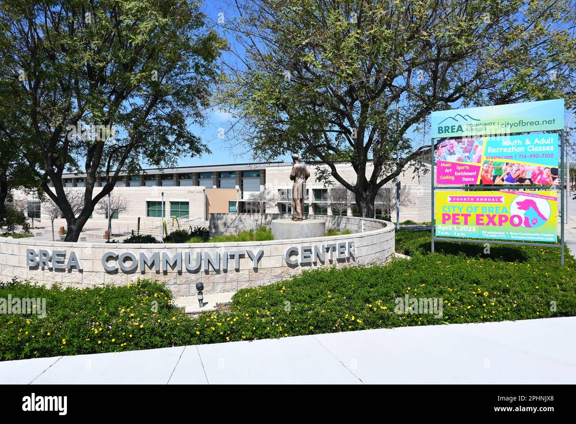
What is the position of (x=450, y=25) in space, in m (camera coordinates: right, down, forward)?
(6.60, -7.58, 14.13)

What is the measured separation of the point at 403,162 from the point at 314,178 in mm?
26698

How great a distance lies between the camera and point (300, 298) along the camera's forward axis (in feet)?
22.9

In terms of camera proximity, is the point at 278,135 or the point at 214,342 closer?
the point at 214,342

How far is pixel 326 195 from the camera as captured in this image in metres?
43.3

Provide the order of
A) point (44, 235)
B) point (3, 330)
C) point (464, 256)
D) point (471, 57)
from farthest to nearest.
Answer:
point (44, 235) > point (471, 57) > point (464, 256) > point (3, 330)

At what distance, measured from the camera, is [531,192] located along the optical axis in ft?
33.2

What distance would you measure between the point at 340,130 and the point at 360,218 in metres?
5.64

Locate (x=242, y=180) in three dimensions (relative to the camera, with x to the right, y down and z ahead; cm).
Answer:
(-703, -479, 5328)

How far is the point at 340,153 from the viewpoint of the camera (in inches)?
650

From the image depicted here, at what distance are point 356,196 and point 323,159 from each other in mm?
2881

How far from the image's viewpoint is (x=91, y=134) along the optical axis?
1412cm

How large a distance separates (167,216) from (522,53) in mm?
42294

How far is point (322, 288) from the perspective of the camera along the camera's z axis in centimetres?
758

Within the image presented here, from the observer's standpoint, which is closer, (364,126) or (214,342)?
(214,342)

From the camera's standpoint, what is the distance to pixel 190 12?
15.3m

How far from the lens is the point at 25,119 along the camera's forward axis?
52.4ft

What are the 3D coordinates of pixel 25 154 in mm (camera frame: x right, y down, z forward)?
(-12071, -2654, 15953)

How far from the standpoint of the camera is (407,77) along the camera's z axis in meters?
16.6

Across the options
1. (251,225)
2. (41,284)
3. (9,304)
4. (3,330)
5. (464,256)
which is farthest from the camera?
(251,225)

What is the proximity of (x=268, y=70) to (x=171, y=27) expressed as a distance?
4454 millimetres

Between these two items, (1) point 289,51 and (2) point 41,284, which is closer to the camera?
(2) point 41,284
